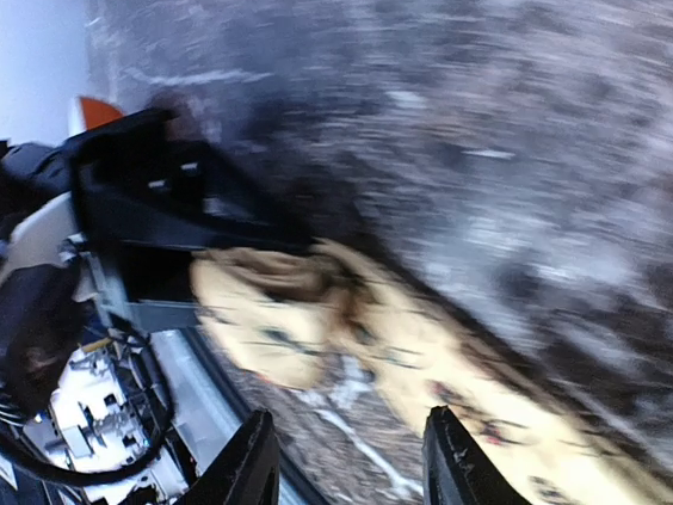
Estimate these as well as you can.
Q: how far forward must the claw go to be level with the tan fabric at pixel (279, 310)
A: approx. 0.04 metres
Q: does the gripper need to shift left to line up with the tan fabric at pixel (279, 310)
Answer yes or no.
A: yes
